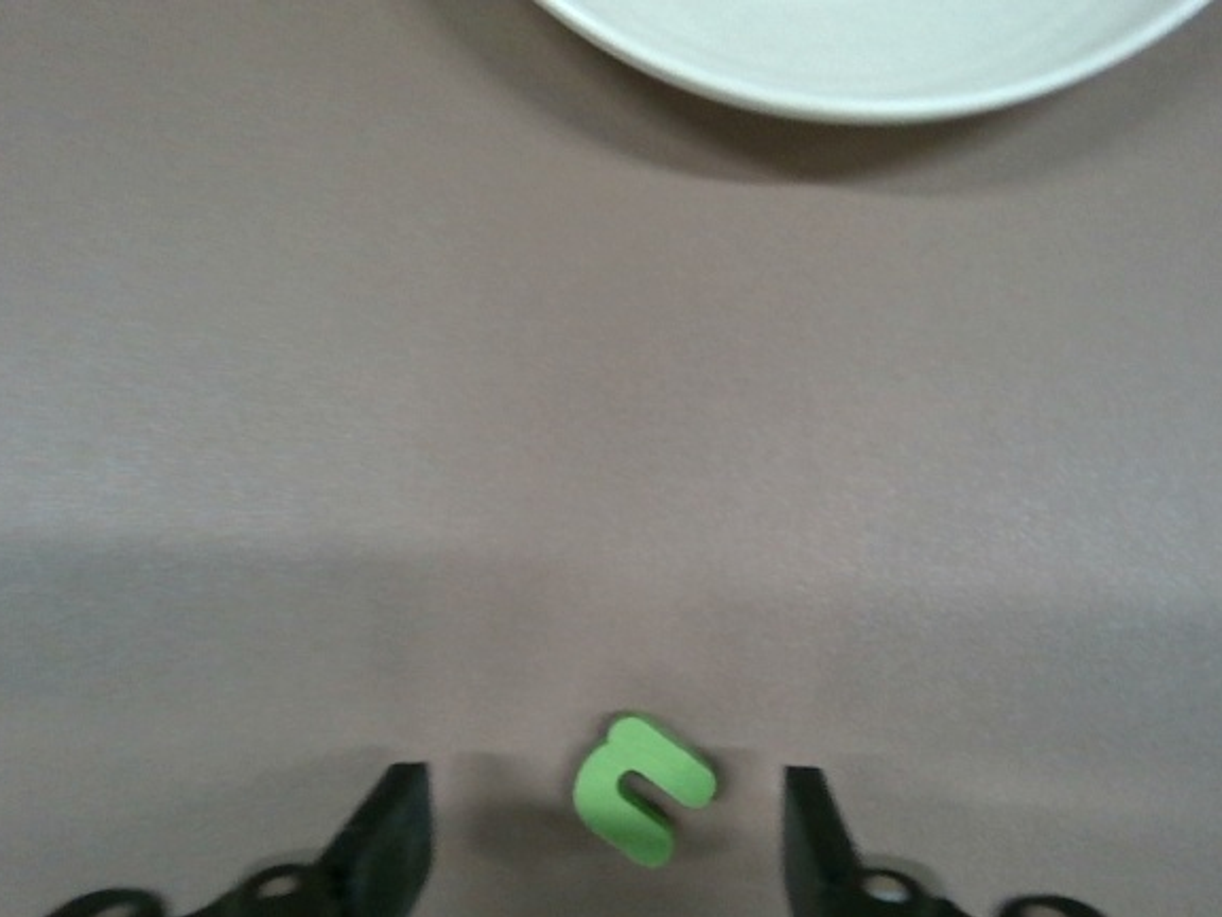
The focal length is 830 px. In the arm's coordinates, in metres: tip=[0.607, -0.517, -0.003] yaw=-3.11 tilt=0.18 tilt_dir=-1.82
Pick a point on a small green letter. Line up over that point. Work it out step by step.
Small green letter: pixel (637, 748)
Where the gripper would land: (604, 829)
Offset right in the picture ~ 0.008 m
Offset up in the picture ~ 0.017 m
Picture right, in the arm's axes = (cos(yaw), sin(yaw)) = (cos(-3.11), sin(-3.11)) = (-1.000, -0.032)
Picture up, in the arm's axes = (-sin(yaw), cos(yaw)) = (0.032, -1.000)
Move = offset right * picture right + offset up * picture up = 0.008 * (-1.000, -0.032) + 0.017 * (0.032, -1.000) = (-0.007, -0.017) m
Goal = tip + move = (0.607, -0.517) + (-0.007, -0.017) = (0.600, -0.534) m
Distance to move = sqrt((-0.007)**2 + (-0.017)**2) = 0.018 m
Lined up before the move (within 0.02 m)? 0.018 < 0.02, so yes
